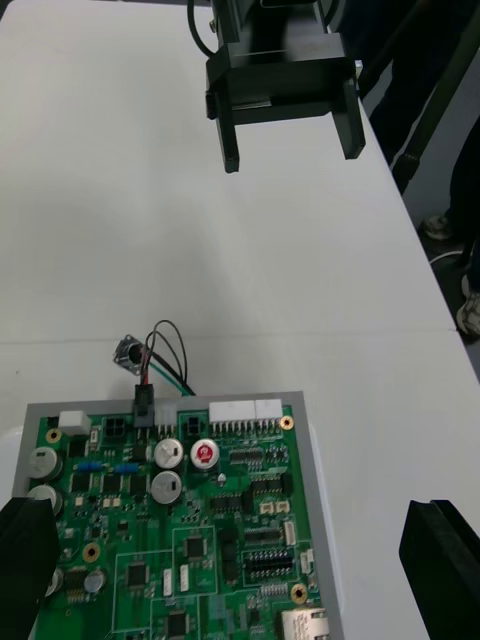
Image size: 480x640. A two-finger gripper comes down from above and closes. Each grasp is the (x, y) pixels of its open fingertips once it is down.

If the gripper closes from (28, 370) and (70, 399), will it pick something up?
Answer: No

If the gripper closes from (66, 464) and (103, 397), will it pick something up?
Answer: Yes

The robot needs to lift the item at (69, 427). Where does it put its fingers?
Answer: [[76, 451], [81, 402]]

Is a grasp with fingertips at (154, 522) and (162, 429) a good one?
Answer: Yes

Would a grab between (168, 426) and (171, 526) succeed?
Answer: Yes

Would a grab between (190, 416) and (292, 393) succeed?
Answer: No

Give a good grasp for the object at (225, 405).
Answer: [[250, 383], [273, 440]]

